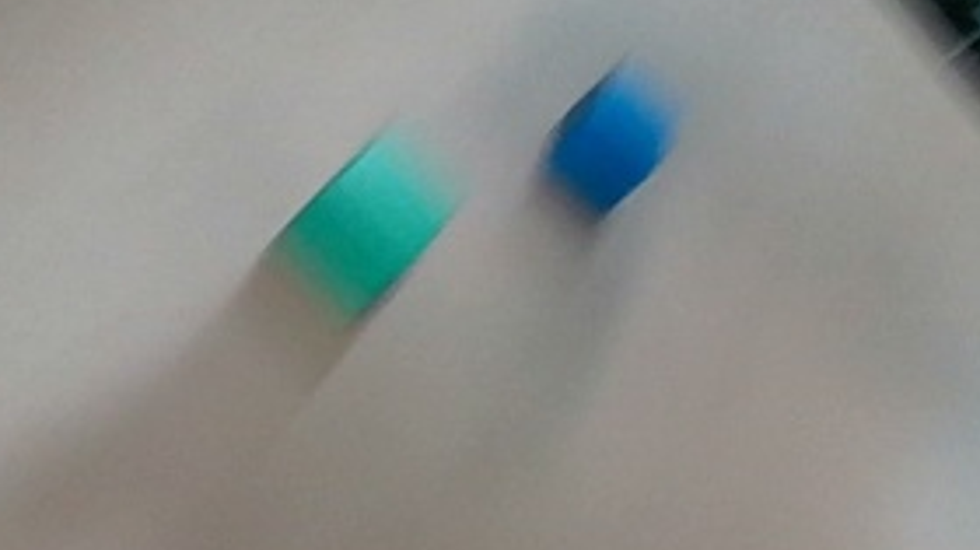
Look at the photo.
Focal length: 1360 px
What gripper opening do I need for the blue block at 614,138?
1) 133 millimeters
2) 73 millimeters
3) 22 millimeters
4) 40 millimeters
2
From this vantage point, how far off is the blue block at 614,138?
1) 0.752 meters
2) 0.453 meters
1
